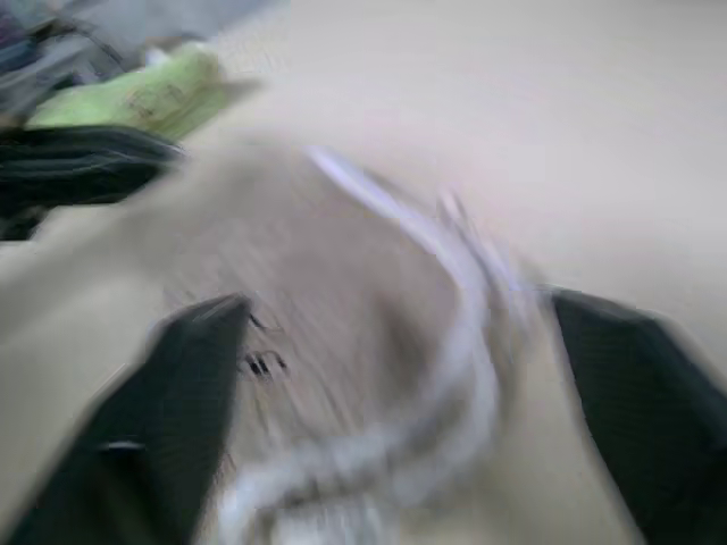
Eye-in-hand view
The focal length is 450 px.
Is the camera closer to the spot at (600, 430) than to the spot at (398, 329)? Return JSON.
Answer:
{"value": true}
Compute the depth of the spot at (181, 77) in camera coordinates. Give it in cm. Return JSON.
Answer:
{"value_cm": 38.7}
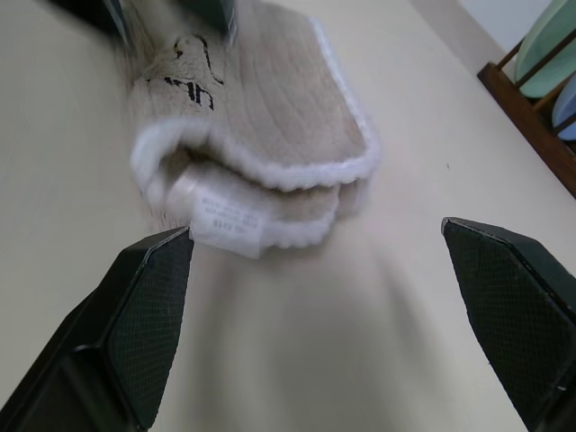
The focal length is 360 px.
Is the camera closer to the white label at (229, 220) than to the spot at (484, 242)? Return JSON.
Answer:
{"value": false}
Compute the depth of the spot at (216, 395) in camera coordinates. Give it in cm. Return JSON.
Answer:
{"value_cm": 12.0}
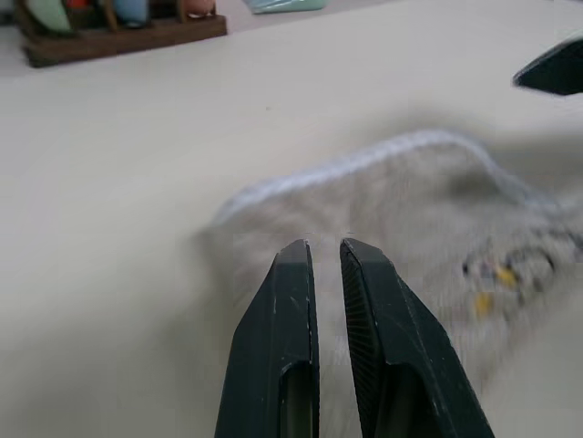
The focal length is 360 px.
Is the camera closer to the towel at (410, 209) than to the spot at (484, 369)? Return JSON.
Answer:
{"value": false}
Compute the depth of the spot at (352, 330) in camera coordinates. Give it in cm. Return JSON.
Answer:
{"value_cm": 7.7}
